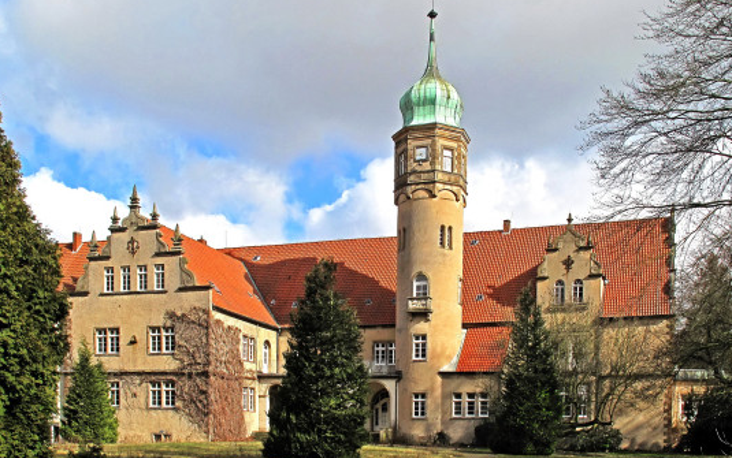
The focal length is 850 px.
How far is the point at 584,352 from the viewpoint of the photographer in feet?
110

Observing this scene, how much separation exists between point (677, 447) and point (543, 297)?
8.81 meters

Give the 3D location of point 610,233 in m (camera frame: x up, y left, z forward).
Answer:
(-0.07, -4.09, 14.04)

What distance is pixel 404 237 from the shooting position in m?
39.9

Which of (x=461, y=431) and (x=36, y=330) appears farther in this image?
(x=461, y=431)

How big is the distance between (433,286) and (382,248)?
714 centimetres

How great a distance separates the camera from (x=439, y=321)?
3876 cm

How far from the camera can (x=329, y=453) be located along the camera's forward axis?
23562 mm

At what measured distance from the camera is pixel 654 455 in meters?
31.4

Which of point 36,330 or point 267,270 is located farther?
point 267,270

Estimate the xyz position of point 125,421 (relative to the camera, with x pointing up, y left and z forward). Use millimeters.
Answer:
(-8403, 10476, 37312)

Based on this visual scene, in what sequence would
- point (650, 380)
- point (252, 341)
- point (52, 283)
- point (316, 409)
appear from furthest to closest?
point (252, 341), point (650, 380), point (316, 409), point (52, 283)

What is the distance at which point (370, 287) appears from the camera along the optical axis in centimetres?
4330

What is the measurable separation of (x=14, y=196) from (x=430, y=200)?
26.8 m

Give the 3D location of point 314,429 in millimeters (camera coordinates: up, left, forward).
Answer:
(-5626, 1452, 23772)

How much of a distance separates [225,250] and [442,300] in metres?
15.0

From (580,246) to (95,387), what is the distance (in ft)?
71.1

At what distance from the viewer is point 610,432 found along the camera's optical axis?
33638 millimetres

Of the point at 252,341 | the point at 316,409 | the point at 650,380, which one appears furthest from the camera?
the point at 252,341

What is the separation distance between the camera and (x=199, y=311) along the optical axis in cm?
3687

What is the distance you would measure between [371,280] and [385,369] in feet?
18.1

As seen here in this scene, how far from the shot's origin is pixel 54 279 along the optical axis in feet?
47.2

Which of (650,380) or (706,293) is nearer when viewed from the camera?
(706,293)
